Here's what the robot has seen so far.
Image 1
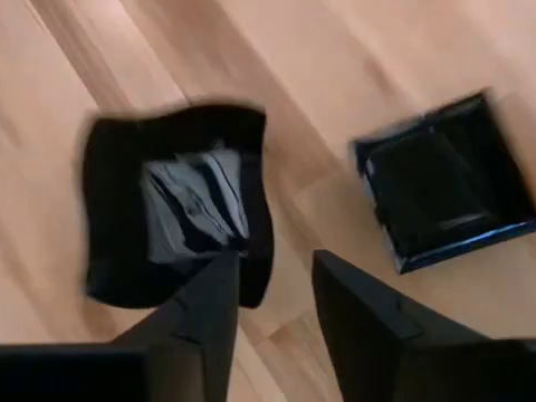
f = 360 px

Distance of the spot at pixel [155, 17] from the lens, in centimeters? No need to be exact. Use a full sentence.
The spot at pixel [155, 17] is at a depth of 20 cm.
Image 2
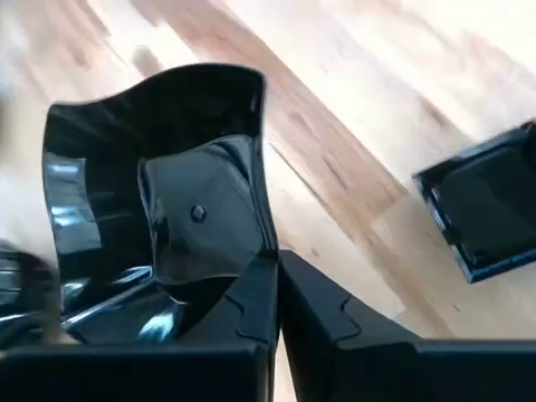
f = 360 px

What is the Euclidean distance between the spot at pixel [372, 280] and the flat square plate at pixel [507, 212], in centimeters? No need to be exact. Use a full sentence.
The distance of the spot at pixel [372, 280] from the flat square plate at pixel [507, 212] is about 8 cm.
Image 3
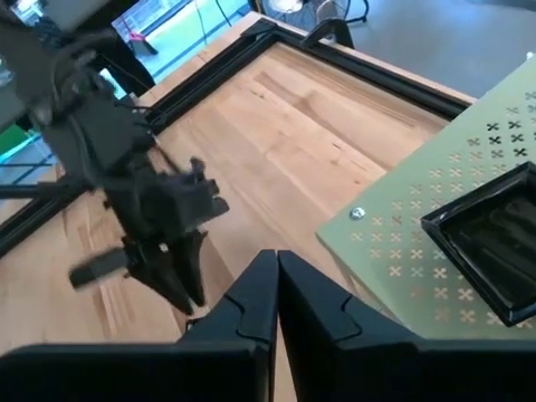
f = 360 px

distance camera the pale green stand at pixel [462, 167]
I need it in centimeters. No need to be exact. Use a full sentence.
The camera is separated from the pale green stand at pixel [462, 167] by 23 cm.
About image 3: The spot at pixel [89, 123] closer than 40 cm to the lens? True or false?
True.
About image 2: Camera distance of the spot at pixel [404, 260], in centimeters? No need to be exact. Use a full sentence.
The spot at pixel [404, 260] has a depth from the camera of 21 cm.
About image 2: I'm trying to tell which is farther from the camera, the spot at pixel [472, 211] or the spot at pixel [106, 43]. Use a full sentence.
Between the spot at pixel [472, 211] and the spot at pixel [106, 43], the one lying at greater depth is the spot at pixel [106, 43].
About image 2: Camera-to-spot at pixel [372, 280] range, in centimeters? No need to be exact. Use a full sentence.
Measured from the camera, the spot at pixel [372, 280] is 22 cm away.
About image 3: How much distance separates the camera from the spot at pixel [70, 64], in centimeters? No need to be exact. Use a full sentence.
In camera coordinates, the spot at pixel [70, 64] has a depth of 33 cm.
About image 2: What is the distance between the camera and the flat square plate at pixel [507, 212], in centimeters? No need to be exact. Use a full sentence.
The distance from the camera to the flat square plate at pixel [507, 212] is 19 cm.
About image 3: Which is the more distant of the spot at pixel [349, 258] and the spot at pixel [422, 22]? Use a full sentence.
Of the spot at pixel [349, 258] and the spot at pixel [422, 22], the one with the larger depth is the spot at pixel [422, 22].
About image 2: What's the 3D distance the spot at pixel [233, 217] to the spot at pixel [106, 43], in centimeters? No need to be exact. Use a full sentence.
The vector from the spot at pixel [233, 217] to the spot at pixel [106, 43] has a length of 28 cm.
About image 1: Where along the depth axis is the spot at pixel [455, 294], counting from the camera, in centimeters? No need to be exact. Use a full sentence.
The spot at pixel [455, 294] sits 17 cm from the camera.
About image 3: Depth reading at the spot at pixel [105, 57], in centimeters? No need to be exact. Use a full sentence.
The spot at pixel [105, 57] lies at roughly 99 cm from the camera.
